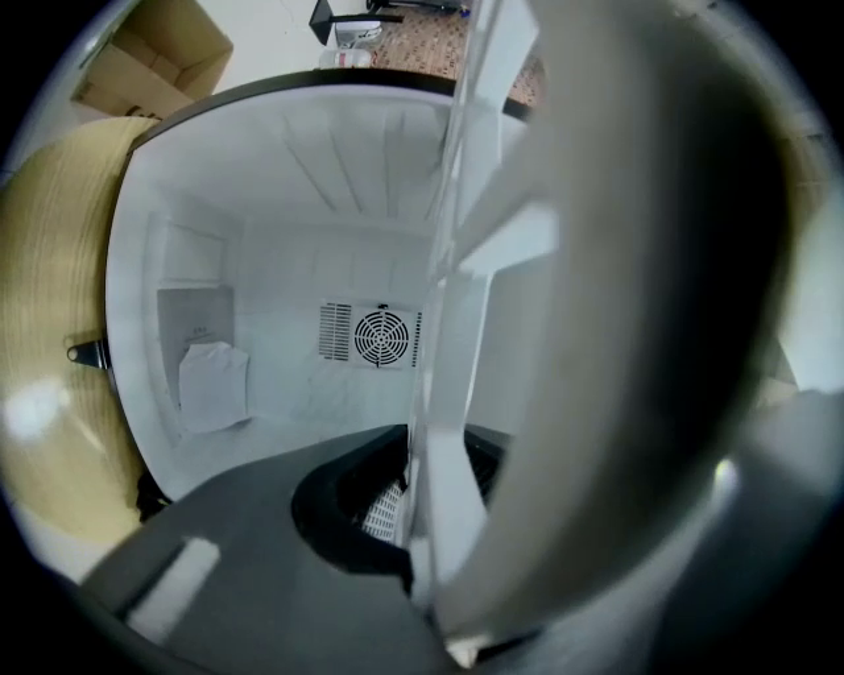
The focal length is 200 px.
Measured across, the round fan grille at 383,336 comes to 3 in.
